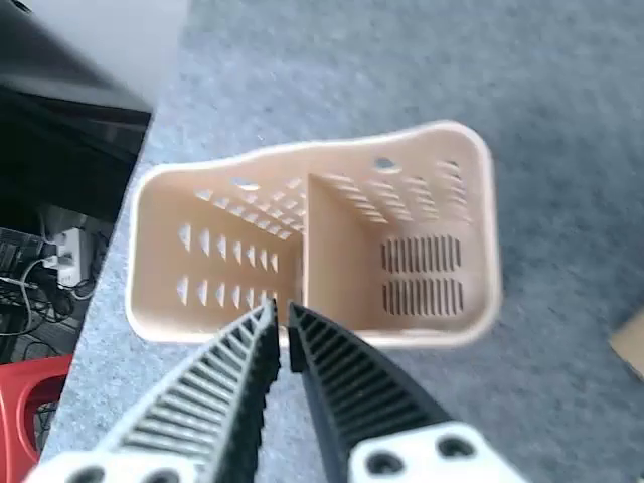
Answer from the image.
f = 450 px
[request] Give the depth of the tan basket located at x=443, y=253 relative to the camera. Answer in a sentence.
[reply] The camera is 29.1 centimetres from the tan basket located at x=443, y=253.
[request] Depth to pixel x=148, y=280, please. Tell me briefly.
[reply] 21.1 centimetres or so.
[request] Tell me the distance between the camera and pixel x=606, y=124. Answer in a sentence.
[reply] That's 28.5 centimetres.
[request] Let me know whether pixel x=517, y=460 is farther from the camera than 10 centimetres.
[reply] yes
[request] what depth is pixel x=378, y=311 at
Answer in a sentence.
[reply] The camera is 29.2 centimetres from pixel x=378, y=311.
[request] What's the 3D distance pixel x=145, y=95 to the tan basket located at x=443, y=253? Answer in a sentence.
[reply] That's roughly 90.8 centimetres.
